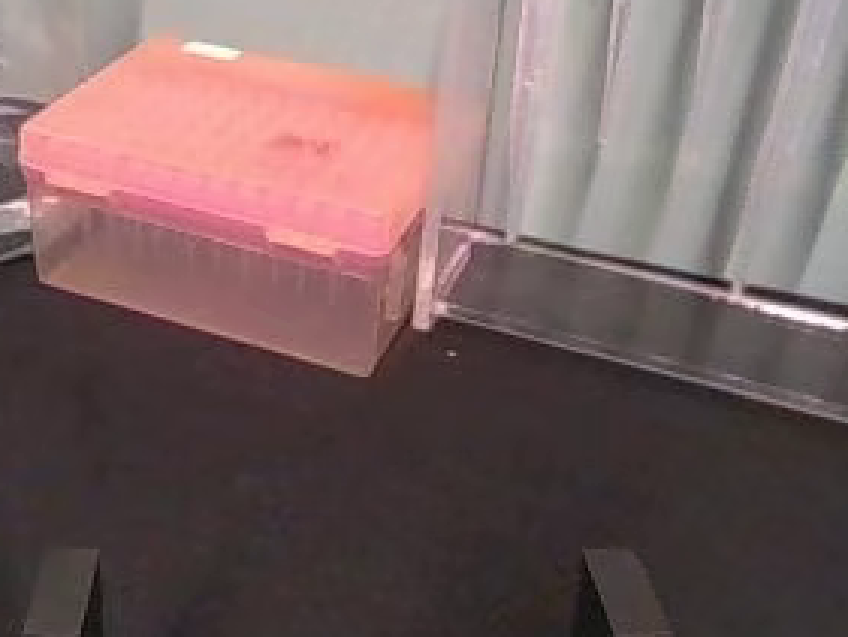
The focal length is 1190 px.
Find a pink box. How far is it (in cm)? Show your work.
Pixel: (221, 191)
Endpoints: (22, 157), (418, 236)
Apparent size = √((418 - 22)² + (236 - 157)²) = 404 px
True size ≈ 11.8 cm
Distance from the camera = focal length · true size / apparent size = 1190 · 11.8 / 404 = 34.8 cm
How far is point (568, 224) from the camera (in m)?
0.396
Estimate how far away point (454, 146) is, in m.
0.366
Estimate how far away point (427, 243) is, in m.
0.344
